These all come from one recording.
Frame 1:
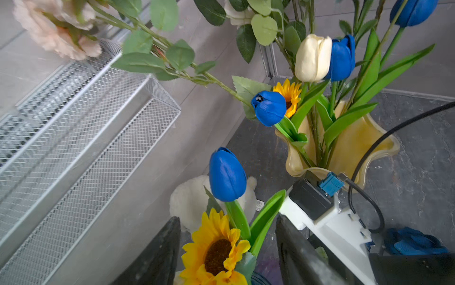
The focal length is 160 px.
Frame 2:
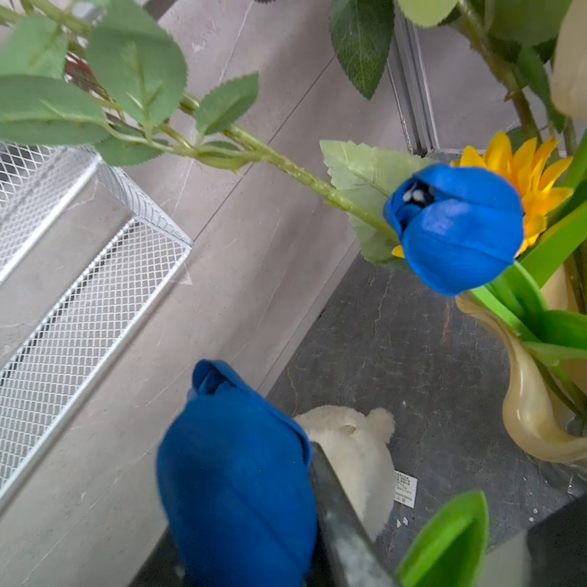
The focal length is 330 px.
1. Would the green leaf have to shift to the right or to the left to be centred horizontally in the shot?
right
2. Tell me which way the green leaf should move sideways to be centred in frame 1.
left
